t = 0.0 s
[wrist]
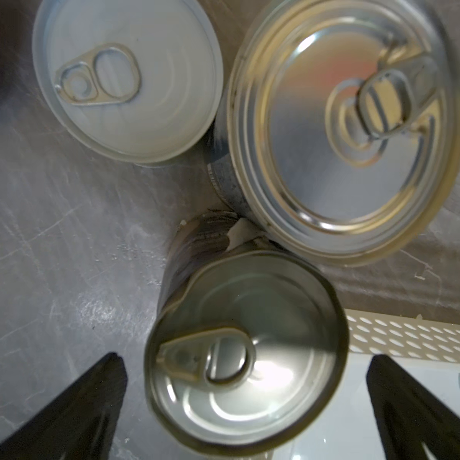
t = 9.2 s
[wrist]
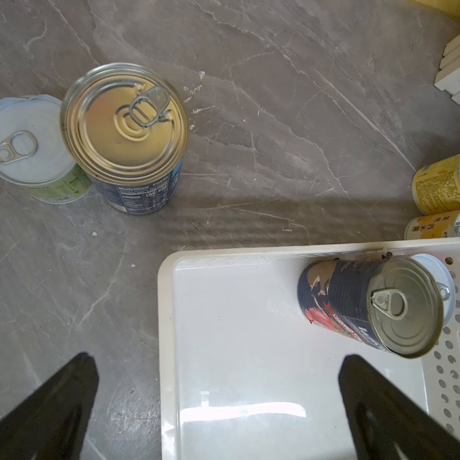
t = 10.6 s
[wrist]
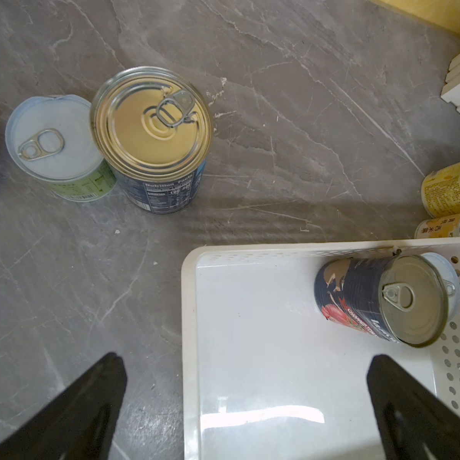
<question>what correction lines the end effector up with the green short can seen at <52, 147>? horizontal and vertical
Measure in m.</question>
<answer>Left by 0.158 m, up by 0.044 m</answer>
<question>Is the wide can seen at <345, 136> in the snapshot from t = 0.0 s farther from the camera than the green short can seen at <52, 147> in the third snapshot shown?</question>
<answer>No</answer>
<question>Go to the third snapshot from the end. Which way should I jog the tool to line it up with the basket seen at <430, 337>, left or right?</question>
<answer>Right</answer>
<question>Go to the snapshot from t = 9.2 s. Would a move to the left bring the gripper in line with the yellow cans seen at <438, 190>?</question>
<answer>No</answer>
